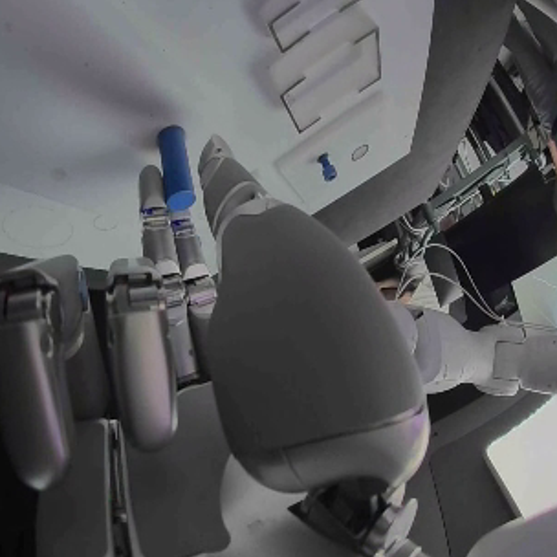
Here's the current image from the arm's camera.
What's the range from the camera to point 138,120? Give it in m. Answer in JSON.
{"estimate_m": 0.107}
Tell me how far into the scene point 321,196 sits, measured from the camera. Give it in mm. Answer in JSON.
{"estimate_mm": 321}
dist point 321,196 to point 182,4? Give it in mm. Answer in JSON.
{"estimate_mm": 266}
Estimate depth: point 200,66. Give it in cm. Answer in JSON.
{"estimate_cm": 10.6}
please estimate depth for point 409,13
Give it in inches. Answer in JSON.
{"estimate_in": 4.7}
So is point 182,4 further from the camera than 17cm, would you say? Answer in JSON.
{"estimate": false}
